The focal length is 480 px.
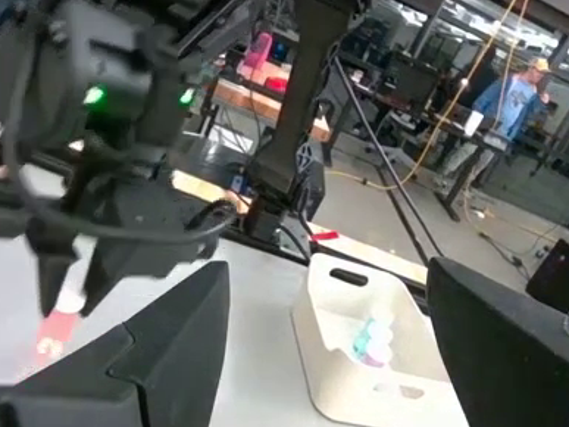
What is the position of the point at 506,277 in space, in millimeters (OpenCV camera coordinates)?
(1629, 469, 3474)

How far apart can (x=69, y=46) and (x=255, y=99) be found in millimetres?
1446

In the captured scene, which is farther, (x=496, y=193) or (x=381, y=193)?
(x=496, y=193)

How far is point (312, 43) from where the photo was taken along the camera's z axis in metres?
0.54

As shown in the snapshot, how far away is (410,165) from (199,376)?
4.49m

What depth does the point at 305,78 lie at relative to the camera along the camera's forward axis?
0.57 meters

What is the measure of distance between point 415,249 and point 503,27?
230.4 cm

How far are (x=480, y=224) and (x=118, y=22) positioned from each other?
4375 mm

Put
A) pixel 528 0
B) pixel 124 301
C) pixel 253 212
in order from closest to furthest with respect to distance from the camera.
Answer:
pixel 124 301 → pixel 253 212 → pixel 528 0

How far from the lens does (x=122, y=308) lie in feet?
1.62

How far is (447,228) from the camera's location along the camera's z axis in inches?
155.33

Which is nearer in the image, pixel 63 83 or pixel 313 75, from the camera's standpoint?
pixel 63 83

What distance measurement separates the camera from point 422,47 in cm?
421.0

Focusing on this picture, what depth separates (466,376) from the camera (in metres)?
0.09

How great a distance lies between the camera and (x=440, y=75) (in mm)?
3725

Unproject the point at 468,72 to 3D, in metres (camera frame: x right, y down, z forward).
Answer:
(1.631, -1.245, 4.164)

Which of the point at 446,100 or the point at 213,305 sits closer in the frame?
the point at 213,305

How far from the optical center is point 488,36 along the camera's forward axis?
414.6 cm

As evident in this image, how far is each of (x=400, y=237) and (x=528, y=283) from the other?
1.01 metres

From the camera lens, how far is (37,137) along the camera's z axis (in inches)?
9.47

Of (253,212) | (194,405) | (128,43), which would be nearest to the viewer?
(194,405)

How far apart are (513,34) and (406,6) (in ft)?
3.21

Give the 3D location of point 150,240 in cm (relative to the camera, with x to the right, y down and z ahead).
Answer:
(-8.0, 1.6, 28.8)
